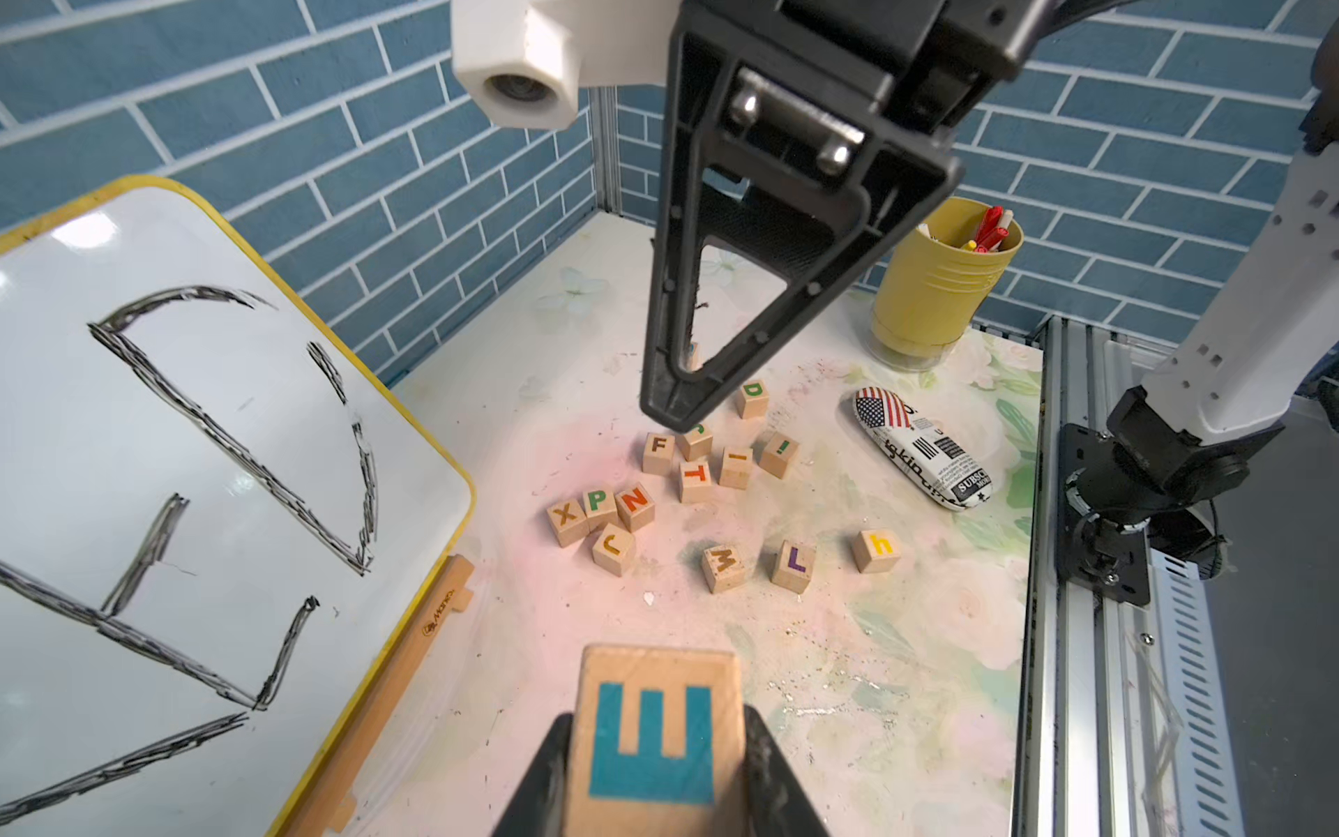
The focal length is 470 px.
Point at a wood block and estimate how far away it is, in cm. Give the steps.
Position in the image: (657, 725)
Endpoints: (570, 741), (745, 741)
Apparent span = 745 - 570 = 175 px
Actual span ≈ 3.0 cm
Depth = focal length × actual span / apparent span = 470 × 3.0 / 175 = 8.1 cm
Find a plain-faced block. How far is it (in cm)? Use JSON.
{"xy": [616, 542], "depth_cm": 41.8}
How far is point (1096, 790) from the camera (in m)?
0.348
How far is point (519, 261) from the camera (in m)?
0.727
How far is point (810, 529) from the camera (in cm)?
46.5
